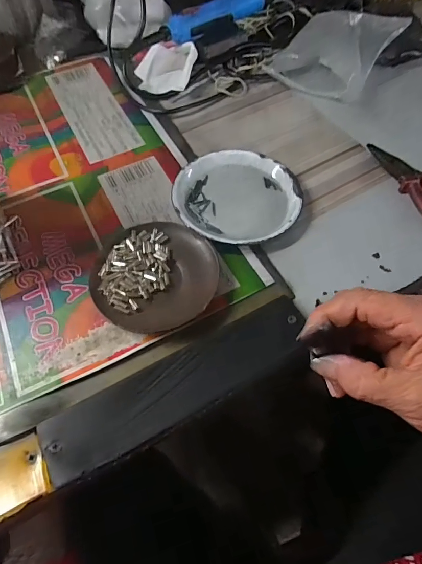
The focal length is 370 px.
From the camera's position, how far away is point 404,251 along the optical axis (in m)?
0.361

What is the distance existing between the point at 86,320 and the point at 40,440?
0.102 metres

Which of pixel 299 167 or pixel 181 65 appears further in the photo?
pixel 181 65

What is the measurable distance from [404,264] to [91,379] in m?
0.306

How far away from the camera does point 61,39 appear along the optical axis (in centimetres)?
53.9

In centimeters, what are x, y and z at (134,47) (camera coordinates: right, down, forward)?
(-10.6, -32.6, 50.9)

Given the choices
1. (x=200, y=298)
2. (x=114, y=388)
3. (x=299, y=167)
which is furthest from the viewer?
(x=299, y=167)

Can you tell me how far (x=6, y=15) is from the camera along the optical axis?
0.538 meters

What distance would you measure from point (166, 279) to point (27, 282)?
0.135 m

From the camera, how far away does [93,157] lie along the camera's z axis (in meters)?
0.440

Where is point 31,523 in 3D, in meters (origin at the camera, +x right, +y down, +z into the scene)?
(-0.395, 0.530, 0.805)

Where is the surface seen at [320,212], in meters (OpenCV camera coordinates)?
(0.115, -0.073, 0.388)

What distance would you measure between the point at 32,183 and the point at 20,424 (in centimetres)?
26.9

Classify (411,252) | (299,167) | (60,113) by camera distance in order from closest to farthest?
(411,252)
(299,167)
(60,113)

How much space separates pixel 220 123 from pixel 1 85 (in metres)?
0.309

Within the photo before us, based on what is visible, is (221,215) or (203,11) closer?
(221,215)

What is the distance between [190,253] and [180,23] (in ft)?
1.147

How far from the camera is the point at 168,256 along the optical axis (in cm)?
35.0

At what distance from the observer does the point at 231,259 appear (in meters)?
0.358

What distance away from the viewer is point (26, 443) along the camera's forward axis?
273 millimetres

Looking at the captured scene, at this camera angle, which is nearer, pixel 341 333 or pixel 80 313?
pixel 341 333

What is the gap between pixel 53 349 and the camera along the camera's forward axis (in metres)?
0.313

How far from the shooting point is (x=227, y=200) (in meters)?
0.400
